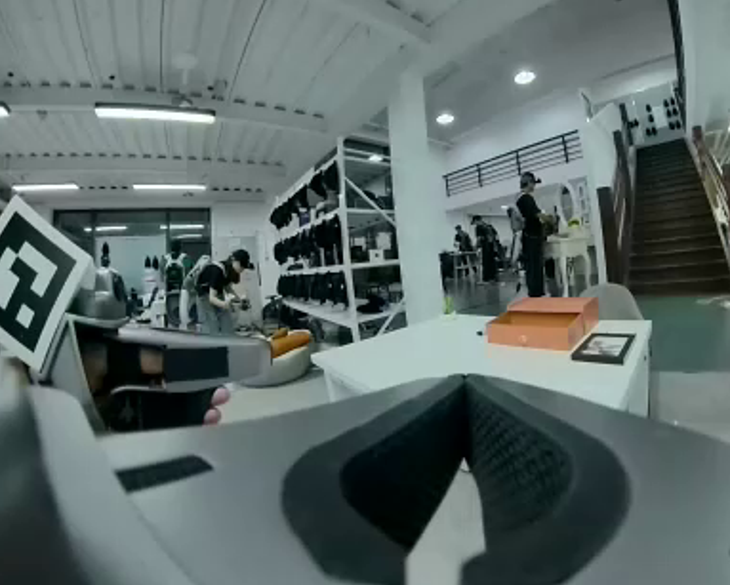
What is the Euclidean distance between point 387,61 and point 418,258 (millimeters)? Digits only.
1931
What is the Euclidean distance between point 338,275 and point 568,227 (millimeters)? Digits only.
2958
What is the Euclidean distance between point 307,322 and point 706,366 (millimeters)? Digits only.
3907
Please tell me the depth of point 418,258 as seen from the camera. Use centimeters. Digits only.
229.0
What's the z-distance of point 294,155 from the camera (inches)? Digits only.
189.9
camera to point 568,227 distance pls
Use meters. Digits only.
3.019
